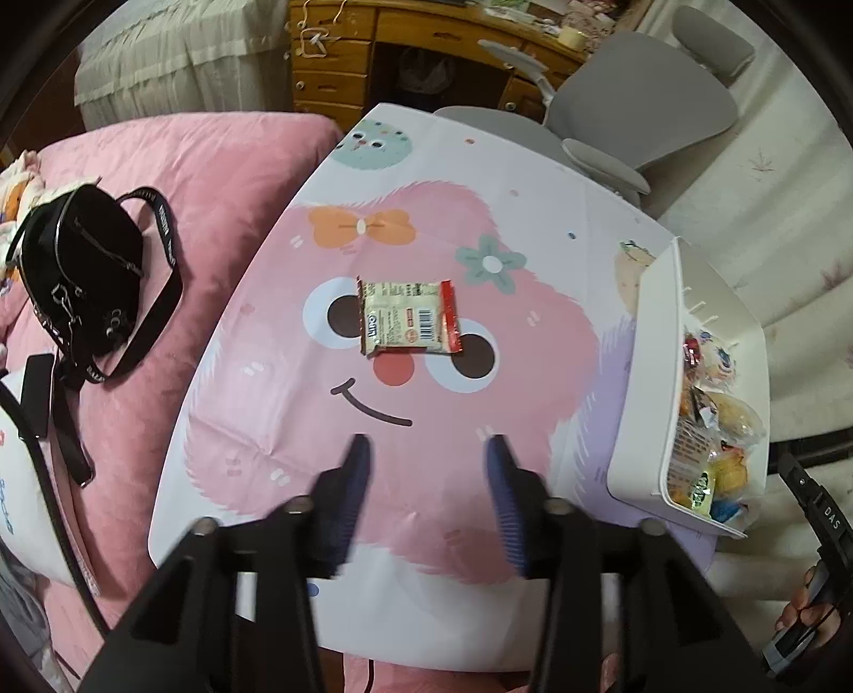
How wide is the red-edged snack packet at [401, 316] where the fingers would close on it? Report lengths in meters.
0.088 meters

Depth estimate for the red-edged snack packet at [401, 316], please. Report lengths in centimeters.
29.4 centimeters

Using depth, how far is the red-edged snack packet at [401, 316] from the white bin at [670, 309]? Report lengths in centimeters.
27.7 centimeters

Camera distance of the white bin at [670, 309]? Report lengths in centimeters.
26.9 centimeters

